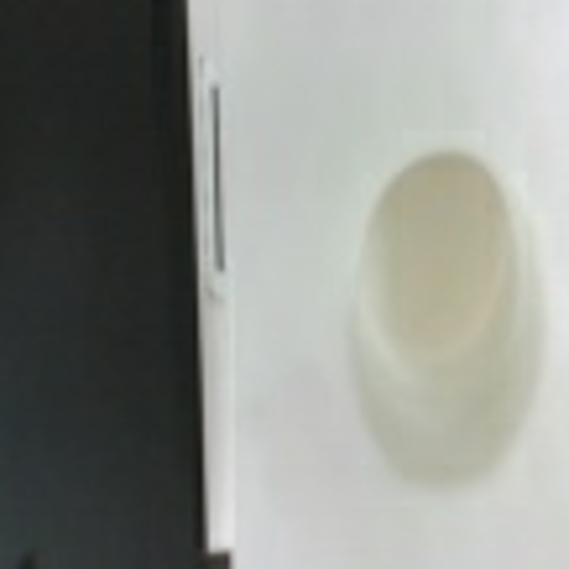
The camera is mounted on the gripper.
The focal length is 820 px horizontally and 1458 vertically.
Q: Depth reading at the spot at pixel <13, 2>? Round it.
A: Its depth is about 17 centimeters.
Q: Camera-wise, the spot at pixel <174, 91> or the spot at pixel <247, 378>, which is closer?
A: the spot at pixel <247, 378>
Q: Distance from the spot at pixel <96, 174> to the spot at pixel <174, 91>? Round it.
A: Looks like 2 centimeters.
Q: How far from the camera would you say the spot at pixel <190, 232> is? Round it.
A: Close to 17 centimeters.
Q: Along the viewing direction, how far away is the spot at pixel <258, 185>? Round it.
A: 10 centimeters.
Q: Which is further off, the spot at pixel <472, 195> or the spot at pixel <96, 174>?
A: The spot at pixel <96, 174>, it's more distant.
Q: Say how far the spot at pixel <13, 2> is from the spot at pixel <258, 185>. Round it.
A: Looks like 8 centimeters.
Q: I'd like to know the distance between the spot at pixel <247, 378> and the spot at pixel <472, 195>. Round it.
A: About 3 centimeters, straight-line.
